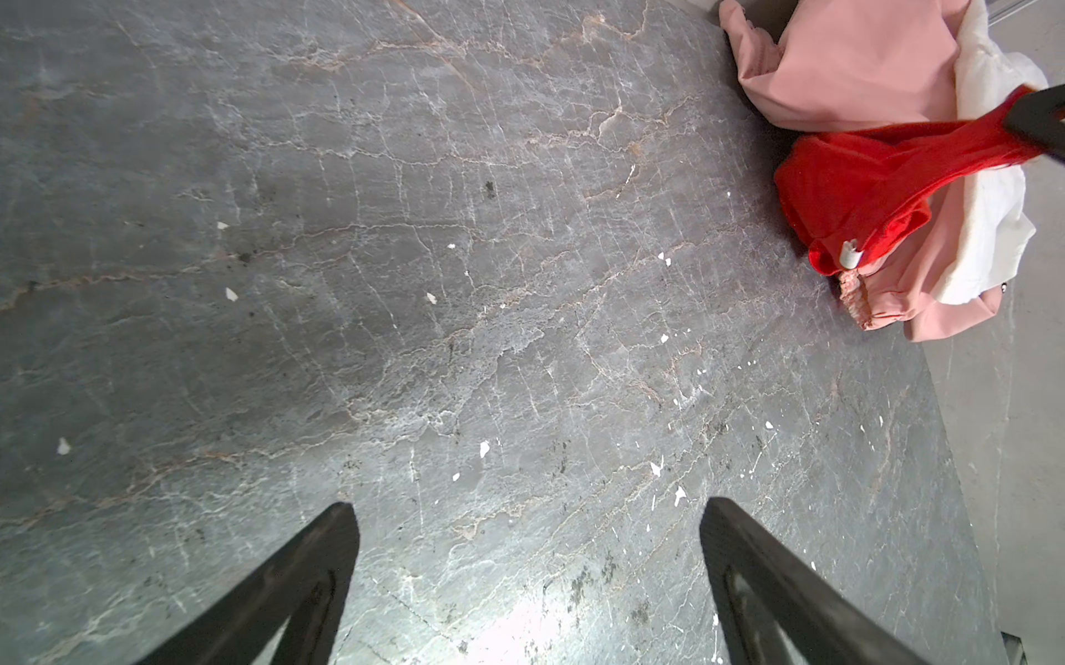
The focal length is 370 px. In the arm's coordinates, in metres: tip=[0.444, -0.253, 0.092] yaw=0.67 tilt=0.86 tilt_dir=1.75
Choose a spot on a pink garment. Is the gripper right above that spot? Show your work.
Pink garment: pixel (860, 67)
Going straight down, the gripper lands at: (442, 489)
Error right in the picture: about 0.313 m
Error up in the picture: about 0.293 m
Picture right, in the arm's axes = (cos(yaw), sin(yaw)) = (cos(0.67), sin(0.67)) = (0.784, 0.621)
Picture up, in the arm's axes = (-sin(yaw), cos(yaw)) = (-0.621, 0.784)
Move = error right * picture right + error up * picture up = 0.313 * (0.784, 0.621) + 0.293 * (-0.621, 0.784) = (0.063, 0.424) m
New position = tip + move = (0.444, -0.253) + (0.063, 0.424) = (0.507, 0.171) m
Distance to move = sqrt(0.063^2 + 0.424^2) = 0.429 m
Lined up (within 0.02 m)? 0.429 >= 0.02, so no
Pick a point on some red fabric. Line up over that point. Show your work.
Red fabric: pixel (856, 181)
Going straight down, the gripper lands at: (442, 489)
Error right in the picture: about 0.300 m
Error up in the picture: about 0.196 m
Picture right, in the arm's axes = (cos(yaw), sin(yaw)) = (cos(0.67), sin(0.67)) = (0.784, 0.621)
Picture up, in the arm's axes = (-sin(yaw), cos(yaw)) = (-0.621, 0.784)
Move = error right * picture right + error up * picture up = 0.300 * (0.784, 0.621) + 0.196 * (-0.621, 0.784) = (0.113, 0.340) m
New position = tip + move = (0.444, -0.253) + (0.113, 0.340) = (0.557, 0.087) m
Distance to move = sqrt(0.113^2 + 0.340^2) = 0.358 m
Already lined up (within 0.02 m)? 0.358 >= 0.02, so no
